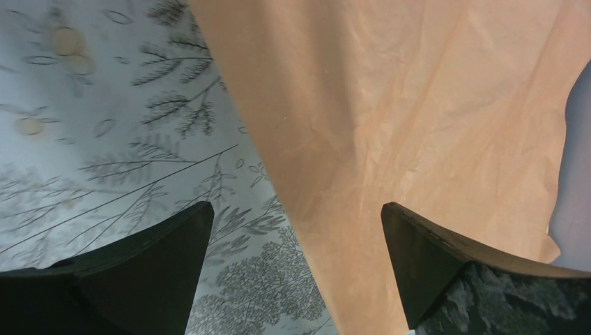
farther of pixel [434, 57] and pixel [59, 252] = pixel [434, 57]
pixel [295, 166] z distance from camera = 0.19 m
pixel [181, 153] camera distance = 0.16 m
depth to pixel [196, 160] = 0.17 m
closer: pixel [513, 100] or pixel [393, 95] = pixel [393, 95]
